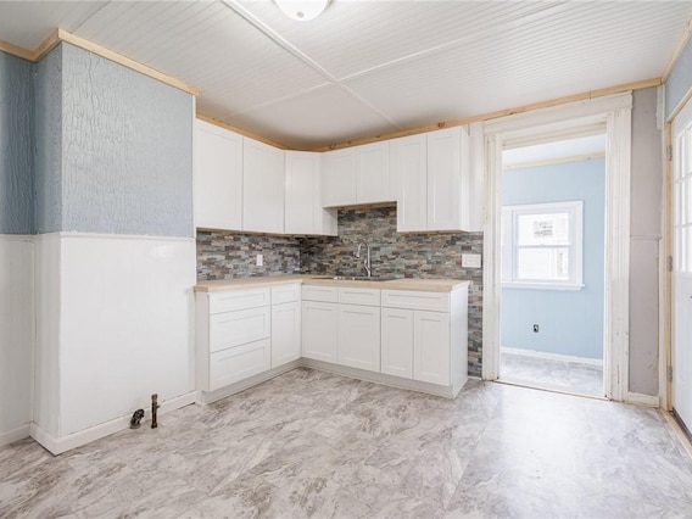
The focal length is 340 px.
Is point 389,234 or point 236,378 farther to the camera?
point 389,234

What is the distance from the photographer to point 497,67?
233 cm

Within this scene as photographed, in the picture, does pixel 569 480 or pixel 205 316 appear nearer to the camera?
pixel 569 480

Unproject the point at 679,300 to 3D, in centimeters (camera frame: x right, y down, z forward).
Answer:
(224, 27, 221)

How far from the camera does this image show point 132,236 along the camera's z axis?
2346 millimetres

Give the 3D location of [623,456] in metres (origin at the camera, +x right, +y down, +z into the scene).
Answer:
(1.55, 1.10, 1.84)

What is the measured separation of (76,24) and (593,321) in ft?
16.8

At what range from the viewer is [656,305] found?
244 centimetres

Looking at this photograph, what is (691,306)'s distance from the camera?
2.02 m

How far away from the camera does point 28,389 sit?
7.36 ft

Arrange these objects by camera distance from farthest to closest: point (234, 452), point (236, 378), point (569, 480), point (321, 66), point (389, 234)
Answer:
1. point (389, 234)
2. point (236, 378)
3. point (321, 66)
4. point (234, 452)
5. point (569, 480)

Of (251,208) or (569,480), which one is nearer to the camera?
(569,480)

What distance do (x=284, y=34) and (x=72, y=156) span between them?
144 cm

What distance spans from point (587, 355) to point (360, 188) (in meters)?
3.20

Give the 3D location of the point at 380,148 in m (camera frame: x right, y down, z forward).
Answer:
(0.35, -1.11, 3.40)

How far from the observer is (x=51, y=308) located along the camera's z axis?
2114 millimetres

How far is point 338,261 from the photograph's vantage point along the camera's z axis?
13.4 feet

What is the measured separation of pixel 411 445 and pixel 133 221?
2.29m

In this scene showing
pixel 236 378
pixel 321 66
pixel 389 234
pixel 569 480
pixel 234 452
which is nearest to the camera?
pixel 569 480

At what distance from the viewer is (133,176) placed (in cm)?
235

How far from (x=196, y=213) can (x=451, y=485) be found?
8.48ft

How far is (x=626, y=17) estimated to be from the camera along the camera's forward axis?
71.0 inches

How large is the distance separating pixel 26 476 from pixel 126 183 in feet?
5.58
